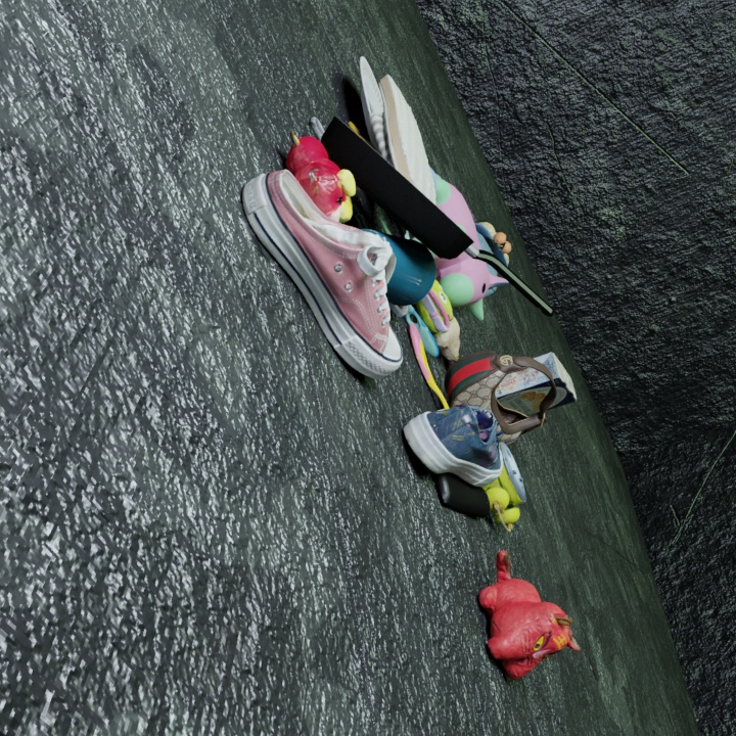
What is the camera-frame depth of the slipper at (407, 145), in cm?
124.6
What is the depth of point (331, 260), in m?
0.807
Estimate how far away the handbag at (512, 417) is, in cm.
120.3
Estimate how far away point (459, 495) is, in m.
1.075
